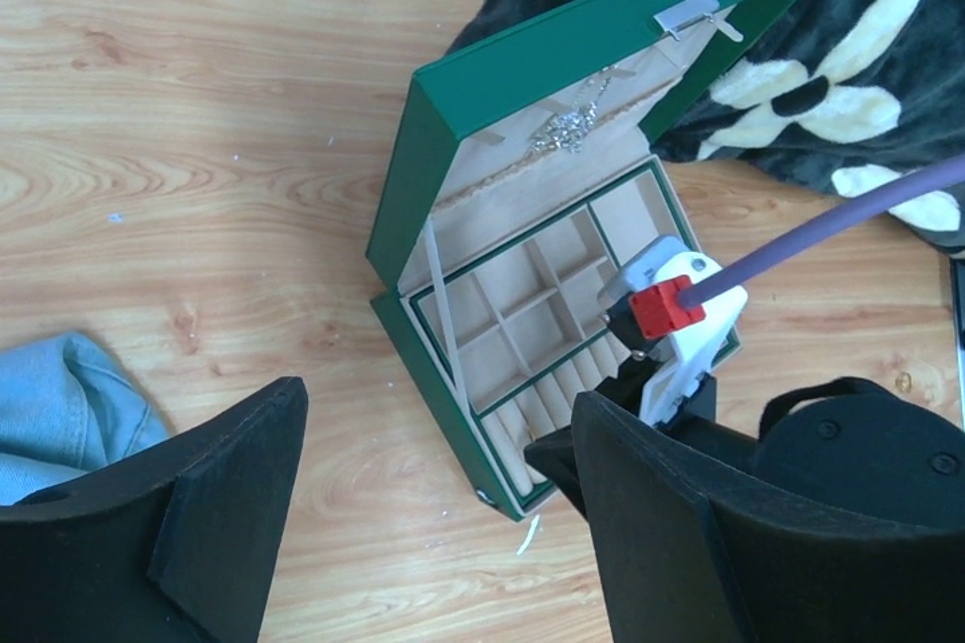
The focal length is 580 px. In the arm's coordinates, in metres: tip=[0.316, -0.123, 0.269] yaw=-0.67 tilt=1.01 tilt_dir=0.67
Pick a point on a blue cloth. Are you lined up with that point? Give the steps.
Blue cloth: at (26, 418)
Where the gripper would land if it went straight down: (311, 387)
Gap right in the image ~ -0.152 m
Gap up in the image ~ -0.019 m
Image right, in the arm's axes = (cos(yaw), sin(yaw)) = (cos(-0.67), sin(-0.67)) = (0.784, -0.621)
Image up, in the arm's axes = (-sin(yaw), cos(yaw)) = (0.621, 0.784)
Move = gap right * image right + gap up * image up = -0.152 * (0.784, -0.621) + (-0.019) * (0.621, 0.784) = (-0.131, 0.079) m
New position = tip + move = (0.316, -0.123) + (-0.131, 0.079) = (0.185, -0.044) m
Length of the move = sqrt((-0.131)**2 + 0.079**2) = 0.153 m
Lined up (within 0.02 m)? 0.153 >= 0.02, so no
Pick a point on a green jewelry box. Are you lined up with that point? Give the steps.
Green jewelry box: at (531, 197)
Where the gripper would land if it went straight down: (311, 387)
Gap right in the image ~ 0.129 m
Gap up in the image ~ 0.128 m
Image right, in the arm's axes = (cos(yaw), sin(yaw)) = (cos(-0.67), sin(-0.67)) = (0.784, -0.621)
Image up, in the arm's axes = (-sin(yaw), cos(yaw)) = (0.621, 0.784)
Move = gap right * image right + gap up * image up = 0.129 * (0.784, -0.621) + 0.128 * (0.621, 0.784) = (0.181, 0.020) m
New position = tip + move = (0.316, -0.123) + (0.181, 0.020) = (0.497, -0.103) m
Length of the move = sqrt(0.181**2 + 0.020**2) = 0.182 m
Lined up (within 0.02 m)? 0.182 >= 0.02, so no
